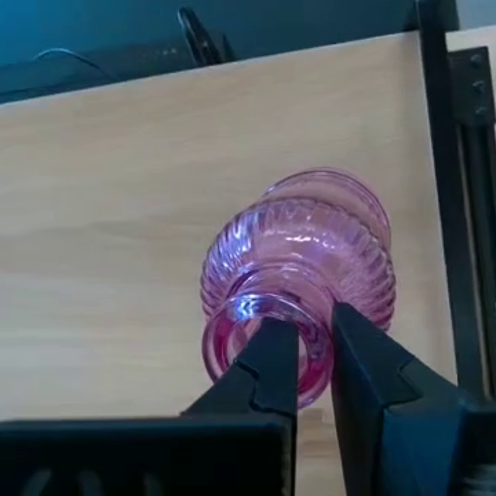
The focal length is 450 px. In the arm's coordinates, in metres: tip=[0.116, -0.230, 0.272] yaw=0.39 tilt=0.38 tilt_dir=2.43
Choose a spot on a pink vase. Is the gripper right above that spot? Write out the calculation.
Pink vase: at (301, 269)
Spot straight below the gripper: (333, 277)
Offset right in the picture ≈ -0.004 m
Offset up in the picture ≈ 0.014 m
Picture right, in the arm's axes = (cos(yaw), sin(yaw)) = (cos(0.39), sin(0.39)) = (0.925, 0.380)
Picture up, in the arm's axes = (-sin(yaw), cos(yaw)) = (-0.380, 0.925)
Move = offset right · picture right + offset up · picture up = -0.004 · (0.925, 0.380) + 0.014 · (-0.380, 0.925) = (-0.009, 0.011) m
New position = tip + move = (0.116, -0.230) + (-0.009, 0.011) = (0.107, -0.219) m
Length of the move = √((-0.009)² + 0.011²) = 0.014 m
Lined up (within 0.02 m)? 0.014 < 0.02, so yes
